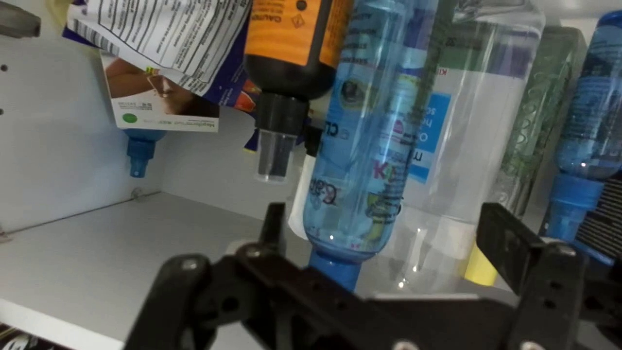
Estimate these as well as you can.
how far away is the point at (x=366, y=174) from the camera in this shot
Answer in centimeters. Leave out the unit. 16.5
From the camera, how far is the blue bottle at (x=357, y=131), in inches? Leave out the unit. 6.4
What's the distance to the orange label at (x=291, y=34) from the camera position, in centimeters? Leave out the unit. 15.8
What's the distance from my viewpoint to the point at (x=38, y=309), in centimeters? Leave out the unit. 21.5
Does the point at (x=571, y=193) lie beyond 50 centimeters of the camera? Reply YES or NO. NO
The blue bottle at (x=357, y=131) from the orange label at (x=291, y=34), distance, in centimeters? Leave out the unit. 5.2
